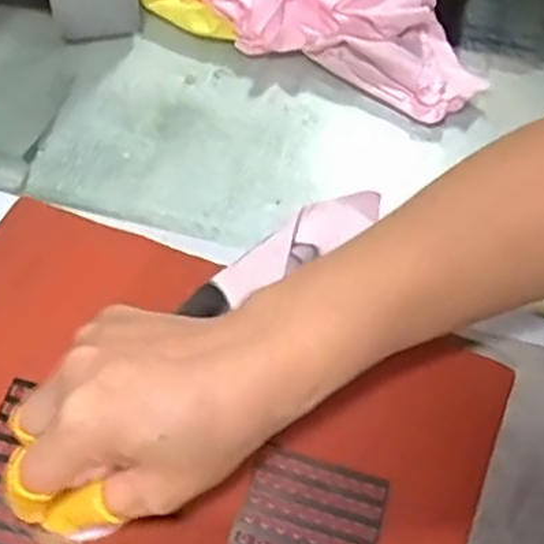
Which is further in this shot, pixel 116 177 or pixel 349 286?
pixel 116 177

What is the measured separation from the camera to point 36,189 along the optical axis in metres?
0.423

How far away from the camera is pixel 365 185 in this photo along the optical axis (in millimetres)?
428

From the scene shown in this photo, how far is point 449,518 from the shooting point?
32.6cm

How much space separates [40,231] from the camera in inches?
15.81

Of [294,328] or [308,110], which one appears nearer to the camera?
[294,328]

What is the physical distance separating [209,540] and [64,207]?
0.629ft

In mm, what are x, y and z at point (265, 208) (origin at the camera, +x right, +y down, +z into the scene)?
(-3, -35, 422)

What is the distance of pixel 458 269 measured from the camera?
11.75 inches

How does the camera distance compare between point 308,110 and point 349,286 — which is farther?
point 308,110

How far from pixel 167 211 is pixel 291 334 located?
0.155m

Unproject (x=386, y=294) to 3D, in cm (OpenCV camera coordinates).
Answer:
(4.4, 0.8, 29.5)

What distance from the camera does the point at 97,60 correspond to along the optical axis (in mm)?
483

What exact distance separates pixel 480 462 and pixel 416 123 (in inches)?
8.02

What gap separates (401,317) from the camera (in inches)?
11.66

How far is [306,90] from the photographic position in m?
0.468

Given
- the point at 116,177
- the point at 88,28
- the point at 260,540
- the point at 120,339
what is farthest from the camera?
the point at 88,28

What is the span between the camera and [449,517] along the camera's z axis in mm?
327

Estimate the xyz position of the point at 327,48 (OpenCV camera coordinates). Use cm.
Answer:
(3.5, -13.9, 46.5)

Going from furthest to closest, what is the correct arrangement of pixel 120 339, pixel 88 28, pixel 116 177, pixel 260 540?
1. pixel 88 28
2. pixel 116 177
3. pixel 260 540
4. pixel 120 339

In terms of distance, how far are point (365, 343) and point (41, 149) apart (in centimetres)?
24.5

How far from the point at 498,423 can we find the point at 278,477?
0.329 ft

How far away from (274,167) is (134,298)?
111mm
